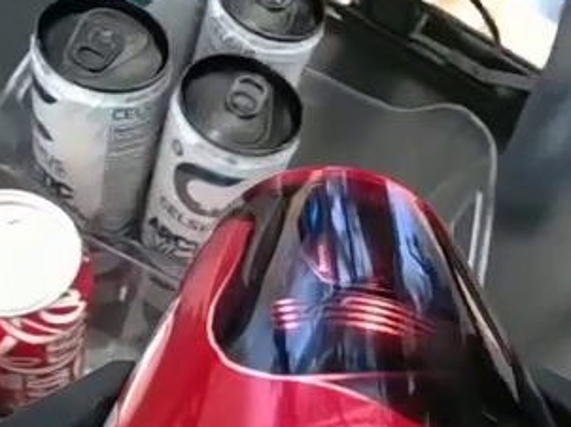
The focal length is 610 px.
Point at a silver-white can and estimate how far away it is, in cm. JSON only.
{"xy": [97, 53], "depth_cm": 24.9}
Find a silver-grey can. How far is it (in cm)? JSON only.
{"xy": [265, 10], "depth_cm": 29.0}
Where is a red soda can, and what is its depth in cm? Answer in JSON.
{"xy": [4, 267], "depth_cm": 23.1}
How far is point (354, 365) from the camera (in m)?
0.07
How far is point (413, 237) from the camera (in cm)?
8.8
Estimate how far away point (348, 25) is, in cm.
54.9
